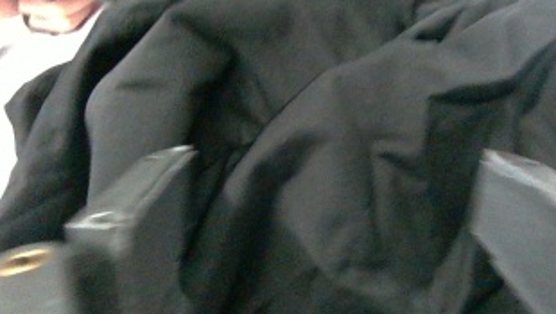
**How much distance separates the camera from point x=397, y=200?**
10.0 cm

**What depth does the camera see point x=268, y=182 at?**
10.2 cm

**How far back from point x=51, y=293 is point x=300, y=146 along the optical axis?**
4.7 cm

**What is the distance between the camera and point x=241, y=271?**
10.4 cm

